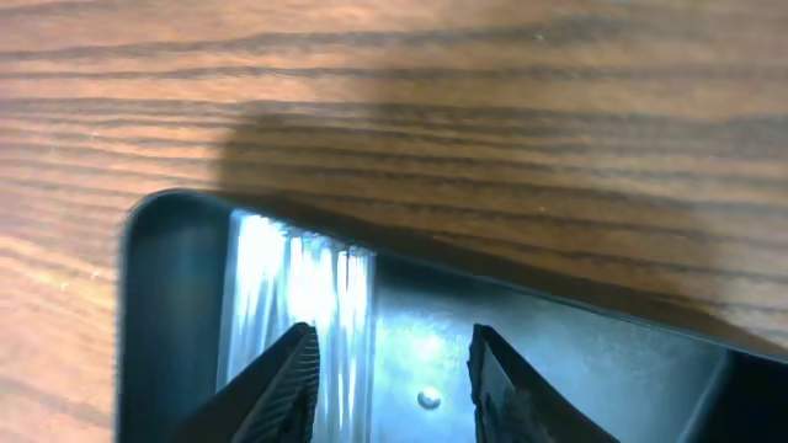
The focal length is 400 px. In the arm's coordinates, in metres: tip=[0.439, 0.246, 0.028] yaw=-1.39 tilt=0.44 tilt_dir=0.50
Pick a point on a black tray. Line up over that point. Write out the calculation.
Black tray: at (166, 320)
Spot straight below the gripper: (423, 287)
Error right in the picture ≈ -0.081 m
Error up in the picture ≈ -0.008 m
Picture right, in the arm's axes = (cos(yaw), sin(yaw)) = (cos(-1.39), sin(-1.39)) = (0.180, -0.984)
Picture up, in the arm's axes = (-sin(yaw), cos(yaw)) = (0.984, 0.180)
Move = error right · picture right + error up · picture up = -0.081 · (0.180, -0.984) + (-0.008) · (0.984, 0.180) = (-0.022, 0.078) m
New position = tip + move = (0.439, 0.246) + (-0.022, 0.078) = (0.417, 0.324) m
Distance to move = √((-0.022)² + 0.078²) = 0.081 m
Lined up before the move (within 0.02 m)? 0.081 ≥ 0.02, so no
